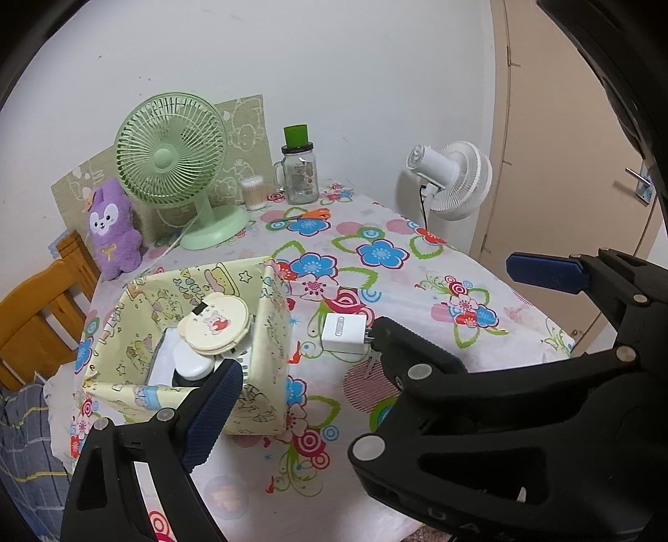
Euclidean distance the round cream compact at (215, 325) to the surface at (437, 227): 114.8cm
Euclidean distance the pale yellow cartoon-print box at (267, 333) to the white plug charger at (344, 333): 10.0cm
Euclidean distance the surface at (552, 310) to the surface at (154, 227): 168.4cm
Euclidean distance the surface at (122, 252) to the surface at (162, 197): 18.9cm
